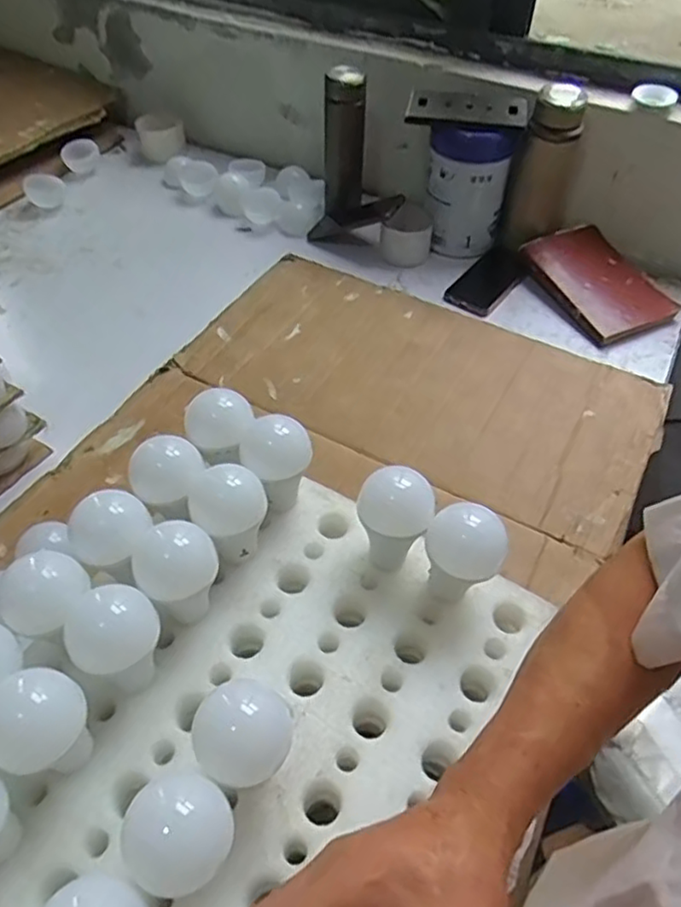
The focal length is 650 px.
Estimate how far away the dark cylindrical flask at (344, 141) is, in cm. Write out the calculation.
Endpoints: (343, 65), (342, 216)
True size ≈ 24.5 cm
Size in pixels = √((343 - 342)² + (216 - 65)²) = 151 px
Distance = focal length · true size / size in pixels = 650 · 24.5 / 151 = 105.5 cm
